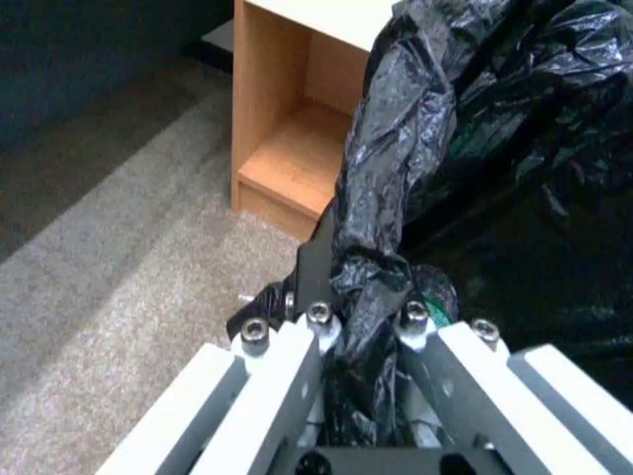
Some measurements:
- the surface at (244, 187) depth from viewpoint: 582 mm
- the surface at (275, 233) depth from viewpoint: 590 mm
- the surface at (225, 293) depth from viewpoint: 497 mm
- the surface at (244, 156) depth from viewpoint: 563 mm
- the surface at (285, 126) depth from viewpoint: 668 mm
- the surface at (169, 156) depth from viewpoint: 663 mm
